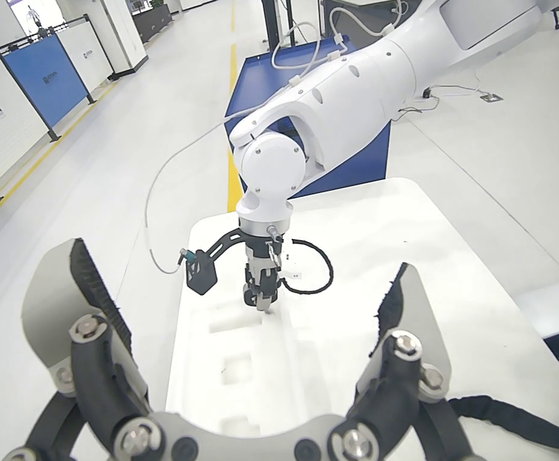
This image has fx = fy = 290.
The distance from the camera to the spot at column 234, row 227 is 760 millimetres.
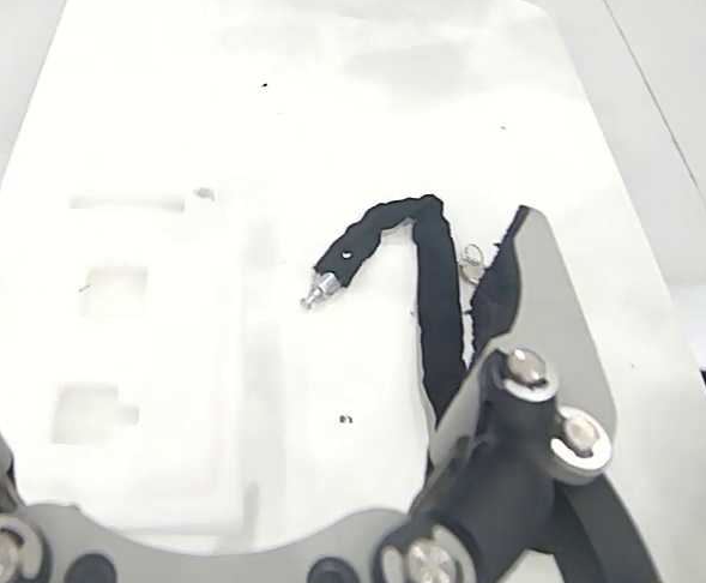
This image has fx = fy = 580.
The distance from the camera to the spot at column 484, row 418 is 91 millimetres.
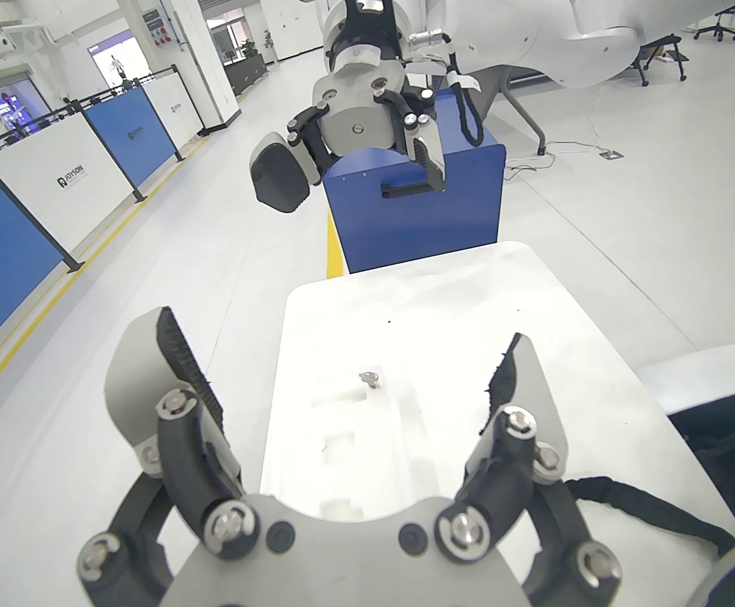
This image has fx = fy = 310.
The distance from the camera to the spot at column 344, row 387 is 522 millimetres.
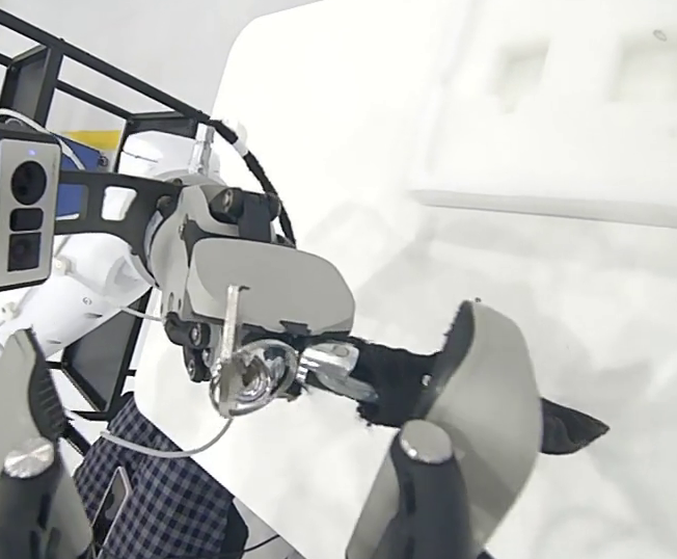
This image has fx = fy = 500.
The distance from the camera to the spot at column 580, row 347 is 394 millimetres.
